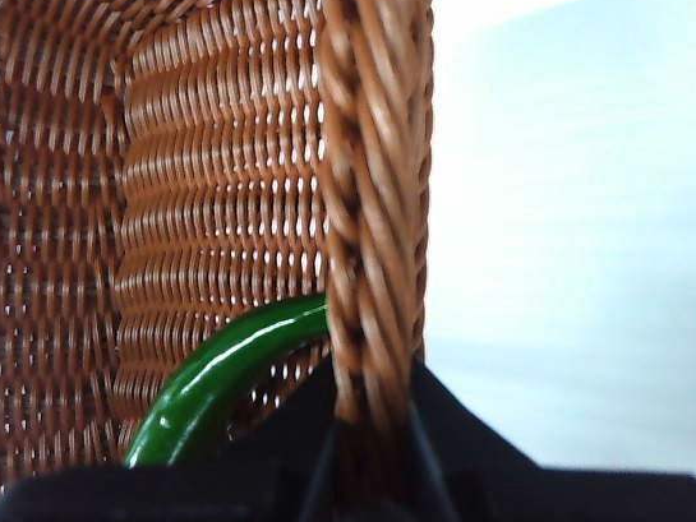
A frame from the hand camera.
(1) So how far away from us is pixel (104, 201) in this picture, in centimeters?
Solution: 24.6 cm
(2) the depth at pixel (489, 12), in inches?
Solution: 14.7 in
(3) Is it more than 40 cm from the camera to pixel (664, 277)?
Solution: no
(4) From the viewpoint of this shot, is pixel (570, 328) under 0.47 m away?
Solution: yes
